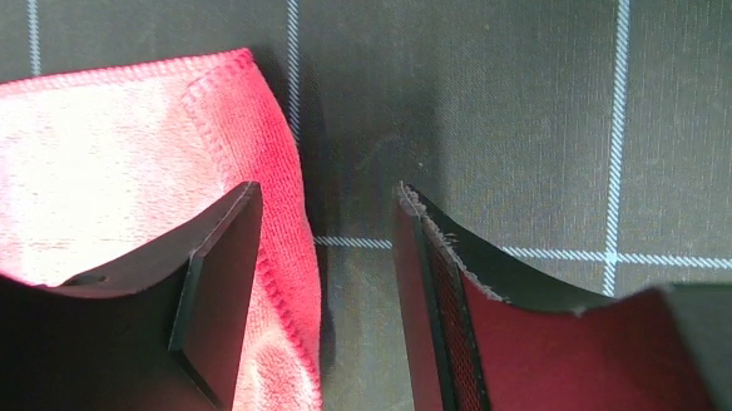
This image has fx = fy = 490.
**Question:** Is the cloth at (59, 172) left or right of the robot hand?
**Answer:** left

**Question:** Distance the end effector must still advance to come level with the cloth at (59, 172) (millimetres)? Digits only.
**Answer:** 34

